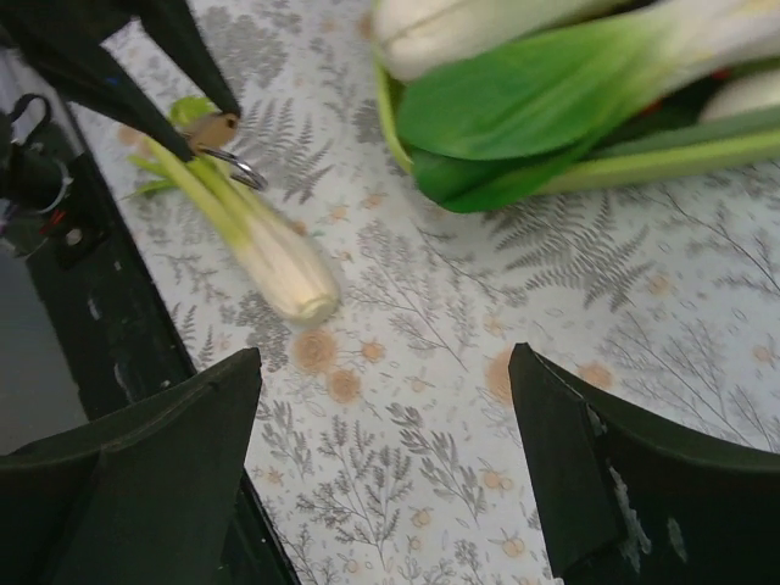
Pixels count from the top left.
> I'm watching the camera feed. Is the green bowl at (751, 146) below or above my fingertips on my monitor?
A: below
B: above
B
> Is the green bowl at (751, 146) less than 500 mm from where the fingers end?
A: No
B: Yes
B
